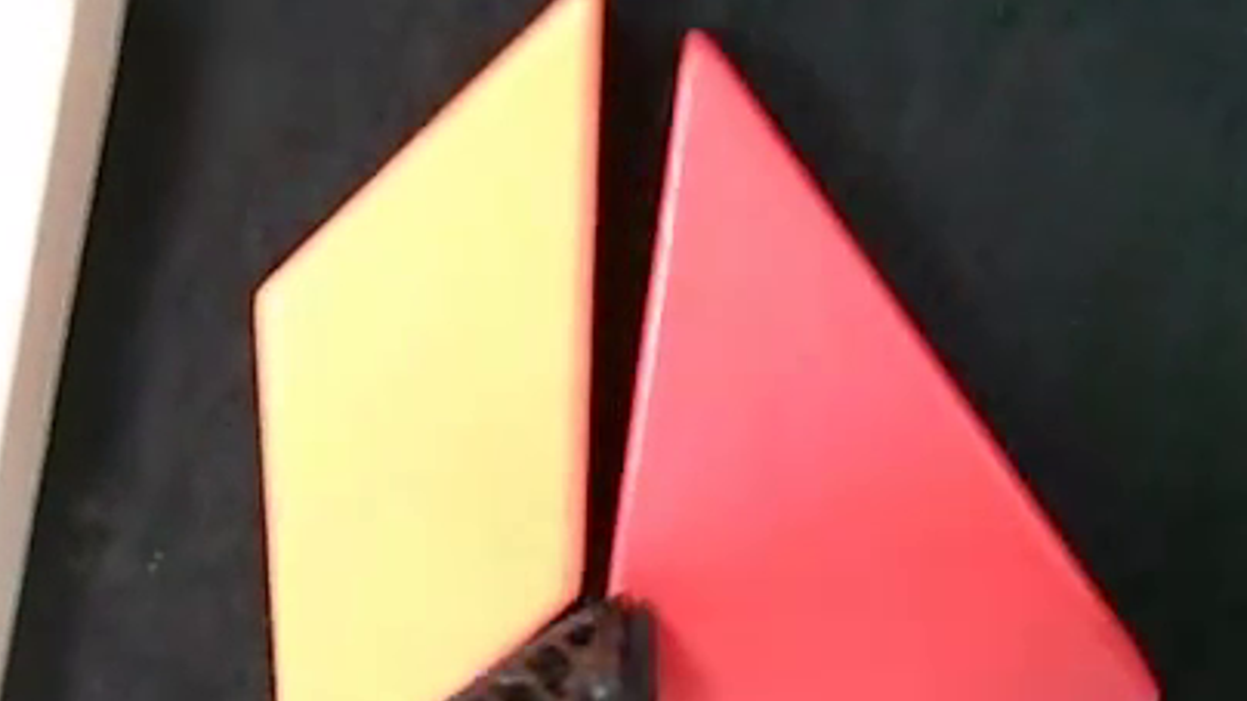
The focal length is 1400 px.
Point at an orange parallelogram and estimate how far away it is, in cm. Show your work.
Pixel: (421, 412)
Edges: (257, 391), (587, 403)
Span in pixels = sqrt((587 - 257)^2 + (403 - 391)^2) = 330 px
True span ≈ 2.8 cm
Depth = focal length * true span / span in pixels = 1400 * 2.8 / 330 = 11.9 cm
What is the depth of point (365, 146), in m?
0.11
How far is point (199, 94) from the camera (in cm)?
10.9
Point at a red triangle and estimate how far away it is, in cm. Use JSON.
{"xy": [831, 569], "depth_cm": 11.8}
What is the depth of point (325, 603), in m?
0.12
